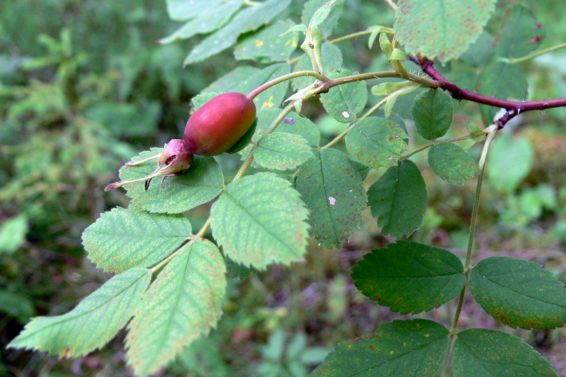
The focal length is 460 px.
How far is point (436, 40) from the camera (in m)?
0.090
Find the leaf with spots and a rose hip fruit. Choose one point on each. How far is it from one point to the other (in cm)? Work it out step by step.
Leaf with spots: pixel (88, 319), depth ≈ 9.4 cm
Rose hip fruit: pixel (219, 124), depth ≈ 9.9 cm
Gap in the image plane ≈ 4.9 cm
Depth gap = 9.9 - 9.4 = 0.5 cm
Total distance = sqrt(gap in the image plane^2 + depth gap^2) = sqrt(4.9^2 + 0.5^2) = 4.9 cm
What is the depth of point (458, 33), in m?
0.089
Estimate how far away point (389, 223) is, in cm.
12.2
